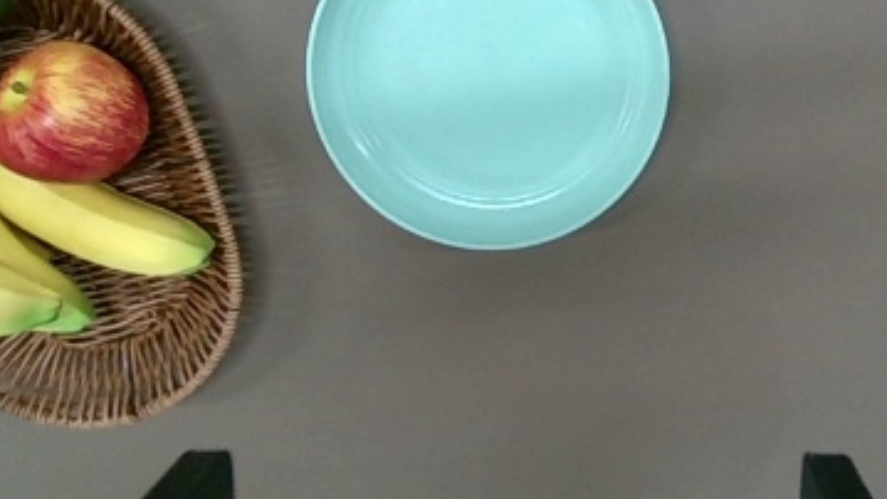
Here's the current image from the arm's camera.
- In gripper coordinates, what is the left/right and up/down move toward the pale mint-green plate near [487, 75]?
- It's 4.3 centimeters to the left and 5.0 centimeters up in the gripper's frame.
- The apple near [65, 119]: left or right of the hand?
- Left.
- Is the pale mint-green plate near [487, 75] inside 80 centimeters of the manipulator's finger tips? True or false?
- true
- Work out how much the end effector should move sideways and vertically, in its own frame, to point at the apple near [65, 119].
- To line the gripper up with the apple near [65, 119] in its own frame, it should move 24.8 centimeters to the left and 3.1 centimeters up.
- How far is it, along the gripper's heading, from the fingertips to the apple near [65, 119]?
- 31.4 centimeters from the fingertips.
